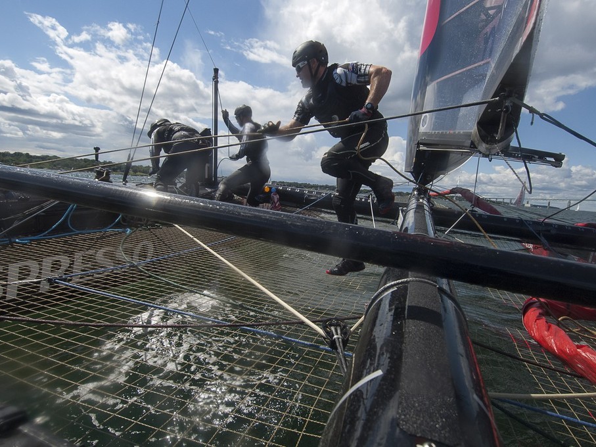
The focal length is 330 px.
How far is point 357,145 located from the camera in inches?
121

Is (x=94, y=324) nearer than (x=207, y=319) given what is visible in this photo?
Yes

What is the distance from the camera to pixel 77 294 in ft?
9.99

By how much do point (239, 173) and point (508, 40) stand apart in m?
3.84

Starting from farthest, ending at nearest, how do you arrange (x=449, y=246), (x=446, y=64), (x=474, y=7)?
(x=446, y=64) > (x=474, y=7) > (x=449, y=246)

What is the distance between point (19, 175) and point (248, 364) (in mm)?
1501

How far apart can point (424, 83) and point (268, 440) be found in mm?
7629

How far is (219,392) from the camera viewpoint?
5.97 feet

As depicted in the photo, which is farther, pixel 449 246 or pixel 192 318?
pixel 192 318

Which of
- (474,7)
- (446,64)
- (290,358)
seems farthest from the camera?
(446,64)

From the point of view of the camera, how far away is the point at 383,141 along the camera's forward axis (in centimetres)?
345

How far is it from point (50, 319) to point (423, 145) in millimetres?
6308

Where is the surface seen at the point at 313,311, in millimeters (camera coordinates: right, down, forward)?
(137, 759, 2868)

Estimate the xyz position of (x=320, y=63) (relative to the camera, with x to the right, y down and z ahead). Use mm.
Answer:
(229, -1578, 3297)

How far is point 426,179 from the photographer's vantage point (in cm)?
744

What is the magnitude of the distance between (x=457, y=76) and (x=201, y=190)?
5.49 metres

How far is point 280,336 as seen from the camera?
2.08 meters

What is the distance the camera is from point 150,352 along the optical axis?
7.11 ft

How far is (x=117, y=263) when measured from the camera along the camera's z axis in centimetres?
394

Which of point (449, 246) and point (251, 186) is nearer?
point (449, 246)

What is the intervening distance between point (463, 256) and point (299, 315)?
2.55 feet

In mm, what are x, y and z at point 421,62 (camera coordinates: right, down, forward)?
(2796, -3631, 7469)

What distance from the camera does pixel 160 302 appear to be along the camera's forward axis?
2.93 metres
